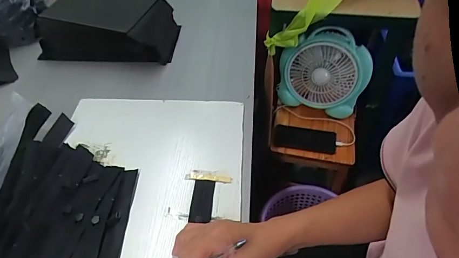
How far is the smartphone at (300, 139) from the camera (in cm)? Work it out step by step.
Edges: (273, 134), (335, 144)
Actual size parallel to the image plane: about 17.8 cm
Size in pixels = sqrt((335 - 273)^2 + (144 - 134)^2) = 63 px
Focal length: about 350 px
Distance from the camera = focal length * actual size / size in pixels = 350 * 17.8 / 63 = 98.9 cm
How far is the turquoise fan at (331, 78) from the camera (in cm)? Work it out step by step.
Edges: (279, 72), (372, 72)
Actual size parallel to the image plane: about 26.9 cm
Size in pixels = 372 - 279 = 93 px
Distance from the camera = focal length * actual size / size in pixels = 350 * 26.9 / 93 = 101.2 cm
